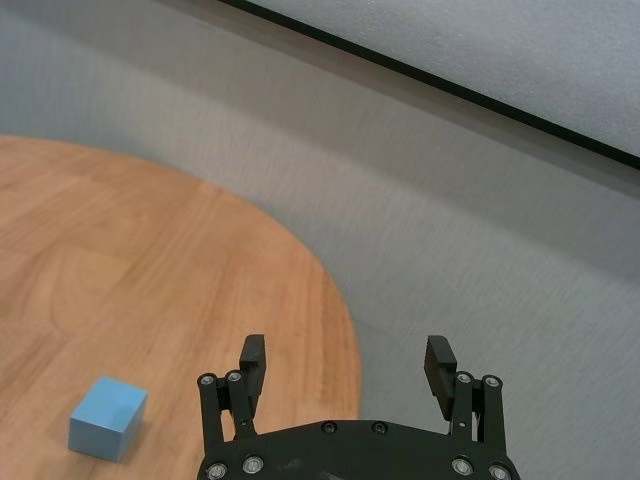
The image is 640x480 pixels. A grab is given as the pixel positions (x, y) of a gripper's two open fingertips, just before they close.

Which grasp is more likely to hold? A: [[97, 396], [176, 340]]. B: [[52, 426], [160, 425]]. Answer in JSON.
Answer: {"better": "B", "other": "finger_hits_object"}

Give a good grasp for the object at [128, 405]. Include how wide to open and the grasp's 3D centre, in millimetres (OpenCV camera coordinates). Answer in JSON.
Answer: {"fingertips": [[65, 415], [151, 439]], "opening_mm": 53, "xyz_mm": [-128, 113, 238]}

